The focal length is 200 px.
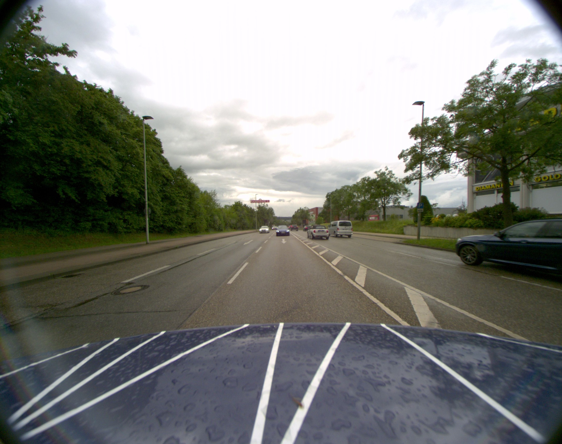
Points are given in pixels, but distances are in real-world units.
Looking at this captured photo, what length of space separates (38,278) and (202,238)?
16.9m

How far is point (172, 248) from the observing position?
557 inches

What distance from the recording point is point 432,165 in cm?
1134

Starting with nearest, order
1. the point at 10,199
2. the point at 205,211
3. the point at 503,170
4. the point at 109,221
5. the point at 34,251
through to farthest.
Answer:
the point at 503,170 < the point at 10,199 < the point at 34,251 < the point at 109,221 < the point at 205,211

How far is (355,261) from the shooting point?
8376mm

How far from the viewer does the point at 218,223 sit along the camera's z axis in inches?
1676

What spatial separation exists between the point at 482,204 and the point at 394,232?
9109 mm

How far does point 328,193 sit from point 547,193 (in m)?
50.9

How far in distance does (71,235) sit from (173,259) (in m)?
11.4

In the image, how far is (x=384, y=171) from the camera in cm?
3680

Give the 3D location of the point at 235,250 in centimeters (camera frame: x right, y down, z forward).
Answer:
(-311, 175, 1322)

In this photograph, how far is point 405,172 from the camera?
1115 centimetres

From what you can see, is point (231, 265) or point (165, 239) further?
point (165, 239)

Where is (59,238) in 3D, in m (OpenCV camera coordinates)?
(-15.93, 1.04, 14.14)

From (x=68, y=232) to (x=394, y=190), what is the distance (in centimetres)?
4024

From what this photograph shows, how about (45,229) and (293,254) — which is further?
(45,229)

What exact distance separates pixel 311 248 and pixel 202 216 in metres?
28.2

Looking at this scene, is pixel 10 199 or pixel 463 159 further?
pixel 10 199

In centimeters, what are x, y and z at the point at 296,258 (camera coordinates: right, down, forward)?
(67, 162, 943)

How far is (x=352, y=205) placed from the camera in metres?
54.6

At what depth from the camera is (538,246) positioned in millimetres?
5280

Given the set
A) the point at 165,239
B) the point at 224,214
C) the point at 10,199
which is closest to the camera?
the point at 10,199

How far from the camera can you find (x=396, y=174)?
35848 mm
